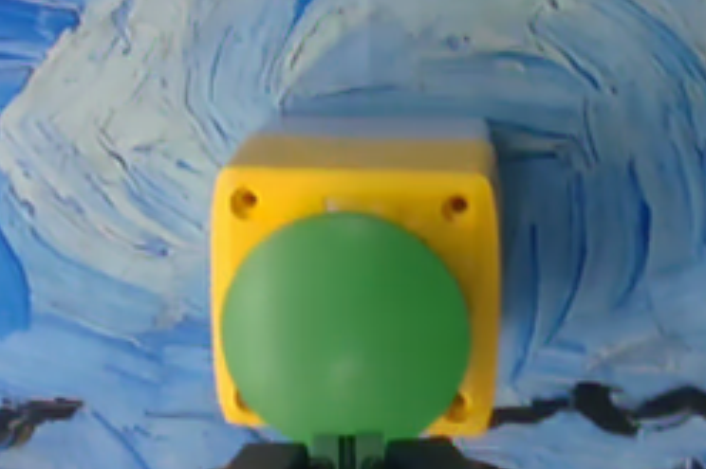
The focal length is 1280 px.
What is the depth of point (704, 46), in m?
0.368
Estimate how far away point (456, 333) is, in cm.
30.2
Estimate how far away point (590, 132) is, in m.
0.376
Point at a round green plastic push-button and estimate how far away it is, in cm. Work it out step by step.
Pixel: (345, 314)
Opposite edges: (222, 331), (467, 323)
Span in the image = sqrt((467 - 222)^2 + (331 - 323)^2) = 245 px
Physical span ≈ 5.8 cm
Distance = focal length * physical span / span in the image = 1280 * 5.8 / 245 = 30.3 cm
